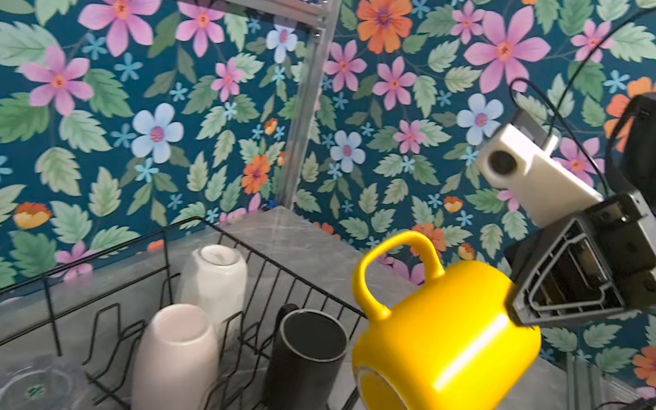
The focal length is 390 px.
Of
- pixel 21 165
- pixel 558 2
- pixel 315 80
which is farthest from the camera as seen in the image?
pixel 315 80

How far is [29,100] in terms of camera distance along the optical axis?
1.630 ft

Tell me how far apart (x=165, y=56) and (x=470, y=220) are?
0.59m

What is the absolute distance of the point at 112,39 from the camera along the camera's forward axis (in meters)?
0.54

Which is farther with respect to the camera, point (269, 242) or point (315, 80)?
point (315, 80)

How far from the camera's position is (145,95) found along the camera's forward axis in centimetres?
60.9

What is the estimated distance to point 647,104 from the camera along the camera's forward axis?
0.26 m

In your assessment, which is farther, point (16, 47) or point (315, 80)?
point (315, 80)

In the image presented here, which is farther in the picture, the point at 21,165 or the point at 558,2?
the point at 558,2

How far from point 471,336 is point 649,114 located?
21.0cm

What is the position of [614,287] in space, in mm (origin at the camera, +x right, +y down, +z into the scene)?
(182, 49, 219)

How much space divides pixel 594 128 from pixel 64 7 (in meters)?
0.76

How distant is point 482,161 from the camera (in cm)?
27.7

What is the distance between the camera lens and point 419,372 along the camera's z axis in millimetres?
187

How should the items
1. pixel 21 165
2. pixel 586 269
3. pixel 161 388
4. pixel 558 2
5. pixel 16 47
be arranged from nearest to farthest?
pixel 586 269
pixel 161 388
pixel 16 47
pixel 21 165
pixel 558 2

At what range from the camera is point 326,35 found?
0.84 m

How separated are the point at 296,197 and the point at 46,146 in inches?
21.32

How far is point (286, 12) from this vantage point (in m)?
0.73

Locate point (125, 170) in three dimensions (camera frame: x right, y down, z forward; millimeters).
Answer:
(-296, -45, 630)

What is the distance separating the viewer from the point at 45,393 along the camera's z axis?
0.32m

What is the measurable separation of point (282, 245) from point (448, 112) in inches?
16.36

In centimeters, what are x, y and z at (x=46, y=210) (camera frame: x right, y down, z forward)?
(-35.9, 1.0, 55.5)

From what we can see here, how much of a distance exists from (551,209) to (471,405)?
0.15 m
